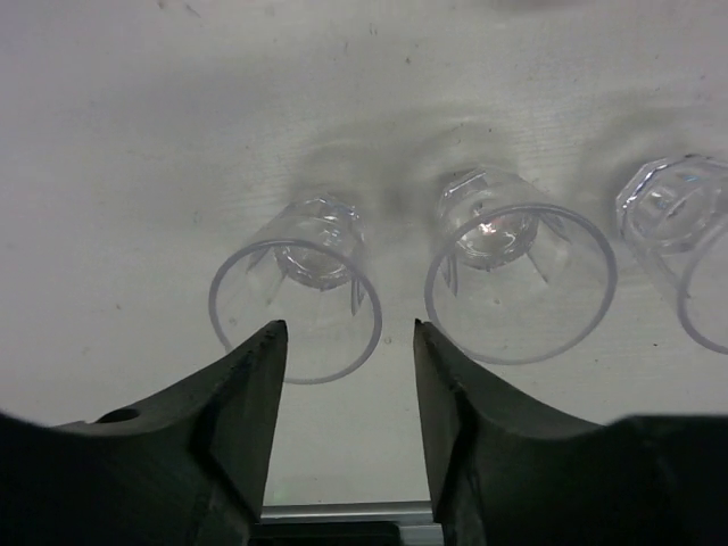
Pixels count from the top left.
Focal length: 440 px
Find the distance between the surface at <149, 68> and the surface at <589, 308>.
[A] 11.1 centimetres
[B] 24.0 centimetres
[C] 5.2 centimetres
B
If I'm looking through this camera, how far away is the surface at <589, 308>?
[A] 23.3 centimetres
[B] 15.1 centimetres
A
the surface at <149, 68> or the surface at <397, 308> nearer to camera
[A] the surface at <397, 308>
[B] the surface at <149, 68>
B
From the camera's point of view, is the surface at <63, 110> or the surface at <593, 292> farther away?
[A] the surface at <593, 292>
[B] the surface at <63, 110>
A
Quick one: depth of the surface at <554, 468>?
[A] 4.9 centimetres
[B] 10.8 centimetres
A
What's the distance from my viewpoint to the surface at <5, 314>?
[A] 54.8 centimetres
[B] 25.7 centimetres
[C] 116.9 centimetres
B
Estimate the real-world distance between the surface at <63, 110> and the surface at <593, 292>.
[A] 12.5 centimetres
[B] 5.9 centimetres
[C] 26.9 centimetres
C
